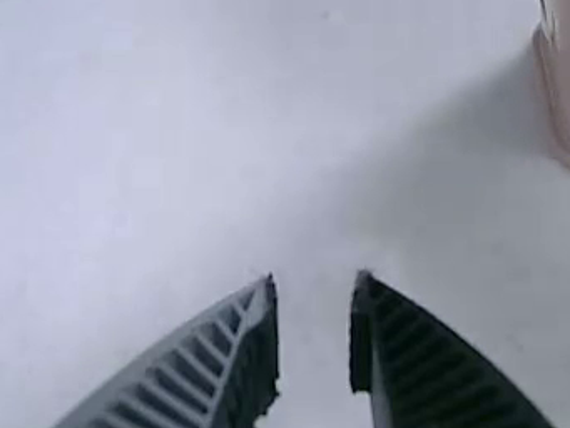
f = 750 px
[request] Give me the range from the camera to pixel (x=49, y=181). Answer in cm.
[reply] 30.9 cm
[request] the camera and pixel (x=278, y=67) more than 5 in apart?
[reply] yes
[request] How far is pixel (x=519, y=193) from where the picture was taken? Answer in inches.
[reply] 9.4 in
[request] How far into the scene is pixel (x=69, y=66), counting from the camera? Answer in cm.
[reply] 34.2 cm
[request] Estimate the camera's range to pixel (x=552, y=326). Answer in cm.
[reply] 21.6 cm
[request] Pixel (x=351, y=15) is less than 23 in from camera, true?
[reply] yes
